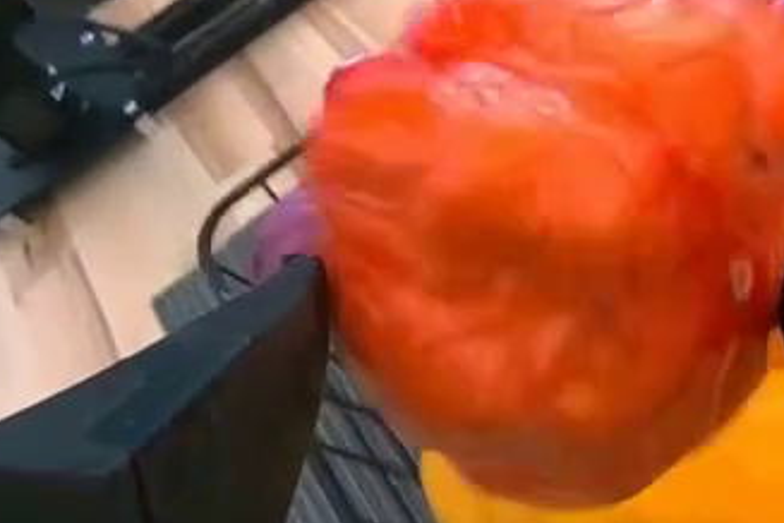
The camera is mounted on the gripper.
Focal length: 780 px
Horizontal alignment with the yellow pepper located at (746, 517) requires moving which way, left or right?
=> right
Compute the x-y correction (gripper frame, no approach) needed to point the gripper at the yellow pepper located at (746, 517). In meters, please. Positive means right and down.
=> (0.047, 0.083)
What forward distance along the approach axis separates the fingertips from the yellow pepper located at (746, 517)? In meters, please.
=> 0.039
